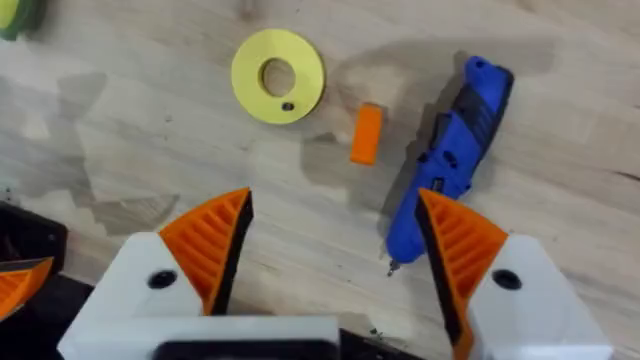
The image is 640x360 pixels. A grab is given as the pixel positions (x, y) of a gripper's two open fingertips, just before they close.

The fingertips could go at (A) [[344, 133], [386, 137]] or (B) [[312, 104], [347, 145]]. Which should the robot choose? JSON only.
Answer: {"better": "A", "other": "finger_hits_object"}

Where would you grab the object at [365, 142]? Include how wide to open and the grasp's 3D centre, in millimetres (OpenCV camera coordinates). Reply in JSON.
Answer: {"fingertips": [[342, 127], [390, 137]], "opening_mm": 41, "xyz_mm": [36, -35, 309]}

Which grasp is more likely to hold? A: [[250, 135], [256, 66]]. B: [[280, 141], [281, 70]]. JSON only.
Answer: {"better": "B", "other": "finger_hits_object"}

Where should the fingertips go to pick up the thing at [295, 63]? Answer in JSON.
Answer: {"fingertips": [[270, 18], [279, 75]]}

